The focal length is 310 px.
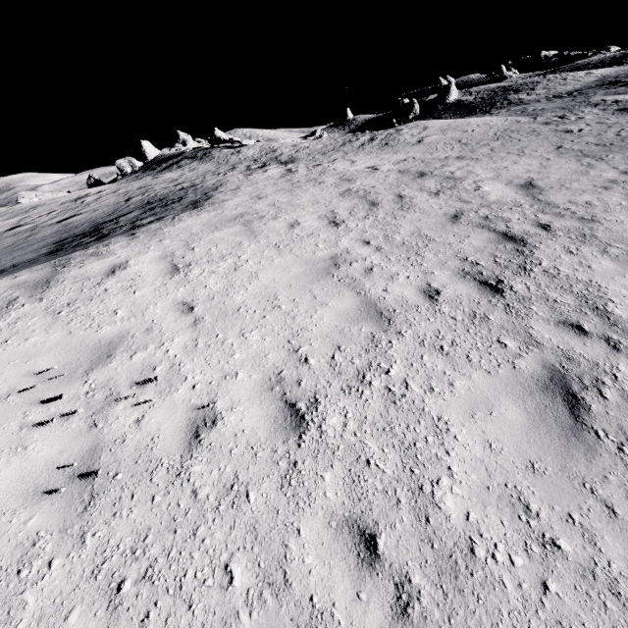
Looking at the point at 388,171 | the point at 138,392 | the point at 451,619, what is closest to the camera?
the point at 451,619

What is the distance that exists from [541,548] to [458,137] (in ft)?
74.6

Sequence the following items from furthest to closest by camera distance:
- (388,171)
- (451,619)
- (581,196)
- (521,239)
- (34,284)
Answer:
(388,171) → (581,196) → (521,239) → (34,284) → (451,619)

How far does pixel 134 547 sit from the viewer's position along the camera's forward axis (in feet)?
8.78

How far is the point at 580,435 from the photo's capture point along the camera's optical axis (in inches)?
127

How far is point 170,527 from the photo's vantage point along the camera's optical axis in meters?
2.78

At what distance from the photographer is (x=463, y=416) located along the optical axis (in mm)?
3479

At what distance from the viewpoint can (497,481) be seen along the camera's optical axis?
2.95 metres

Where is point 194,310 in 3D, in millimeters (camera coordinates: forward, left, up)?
(5273, 2002, 58)

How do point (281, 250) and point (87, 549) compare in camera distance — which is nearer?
point (87, 549)

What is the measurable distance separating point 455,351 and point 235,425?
9.81 feet

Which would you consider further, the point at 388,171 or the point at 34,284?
the point at 388,171

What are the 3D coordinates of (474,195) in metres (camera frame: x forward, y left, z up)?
(9.59, -4.90, 3.61)

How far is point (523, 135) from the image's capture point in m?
16.9

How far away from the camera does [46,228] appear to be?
14320 millimetres

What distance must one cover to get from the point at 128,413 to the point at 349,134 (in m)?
31.8

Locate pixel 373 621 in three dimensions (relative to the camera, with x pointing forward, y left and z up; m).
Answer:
(2.26, -0.43, -2.21)

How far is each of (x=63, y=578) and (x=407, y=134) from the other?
28131 millimetres

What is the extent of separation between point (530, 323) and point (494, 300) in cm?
67

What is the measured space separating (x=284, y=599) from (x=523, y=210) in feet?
31.3

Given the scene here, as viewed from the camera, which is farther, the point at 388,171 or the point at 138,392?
the point at 388,171

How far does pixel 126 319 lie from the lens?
198 inches

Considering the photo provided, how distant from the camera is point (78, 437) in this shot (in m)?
3.48
